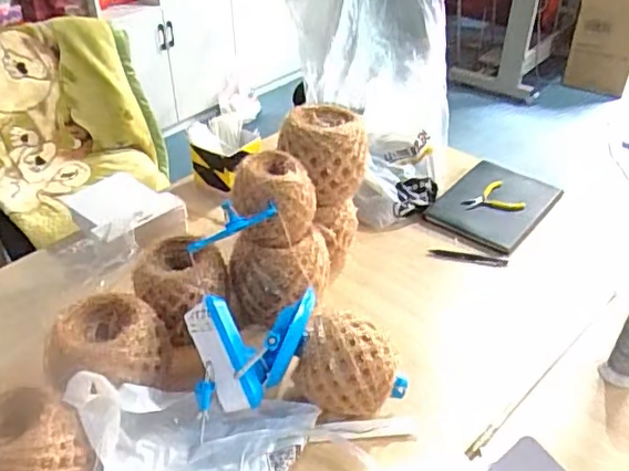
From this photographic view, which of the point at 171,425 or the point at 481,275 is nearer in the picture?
the point at 171,425

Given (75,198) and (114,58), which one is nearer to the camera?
(75,198)

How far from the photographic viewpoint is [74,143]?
1.99m

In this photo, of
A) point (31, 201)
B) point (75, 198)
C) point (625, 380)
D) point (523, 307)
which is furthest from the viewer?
point (31, 201)

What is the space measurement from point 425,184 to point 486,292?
0.881 ft

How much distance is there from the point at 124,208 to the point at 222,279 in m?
0.32

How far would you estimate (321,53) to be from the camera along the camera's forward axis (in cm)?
261.2

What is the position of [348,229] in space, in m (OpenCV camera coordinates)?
(0.059, -0.011, 1.113)

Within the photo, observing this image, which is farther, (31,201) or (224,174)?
(31,201)

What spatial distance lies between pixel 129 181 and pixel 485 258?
71.9 cm

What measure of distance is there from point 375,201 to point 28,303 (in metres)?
0.64

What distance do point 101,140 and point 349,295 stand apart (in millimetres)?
1259

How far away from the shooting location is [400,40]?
254.4 cm

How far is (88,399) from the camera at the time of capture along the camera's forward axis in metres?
0.75

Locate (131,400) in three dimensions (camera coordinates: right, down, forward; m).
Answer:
(-0.227, 0.205, 0.788)

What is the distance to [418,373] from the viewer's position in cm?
95.4

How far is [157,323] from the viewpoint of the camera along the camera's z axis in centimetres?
86.2

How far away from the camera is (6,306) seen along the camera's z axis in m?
1.05

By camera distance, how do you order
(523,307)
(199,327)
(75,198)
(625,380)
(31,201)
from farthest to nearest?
(31,201) > (75,198) > (523,307) > (625,380) > (199,327)

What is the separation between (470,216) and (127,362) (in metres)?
0.71

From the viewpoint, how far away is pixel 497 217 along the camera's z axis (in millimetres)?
1226

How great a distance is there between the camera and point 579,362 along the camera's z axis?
96.9 cm

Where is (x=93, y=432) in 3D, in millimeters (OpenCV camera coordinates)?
(-262, 235, 756)
